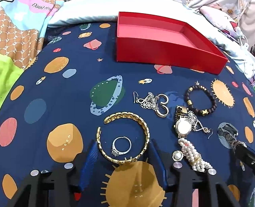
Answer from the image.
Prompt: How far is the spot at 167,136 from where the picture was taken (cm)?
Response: 13.5 cm

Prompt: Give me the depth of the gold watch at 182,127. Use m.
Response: 0.133 m

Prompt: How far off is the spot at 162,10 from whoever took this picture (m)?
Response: 0.488 m

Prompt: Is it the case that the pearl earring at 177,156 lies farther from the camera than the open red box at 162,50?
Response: no

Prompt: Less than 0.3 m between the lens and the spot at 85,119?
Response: yes

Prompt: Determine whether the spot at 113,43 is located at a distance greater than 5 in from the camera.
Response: yes

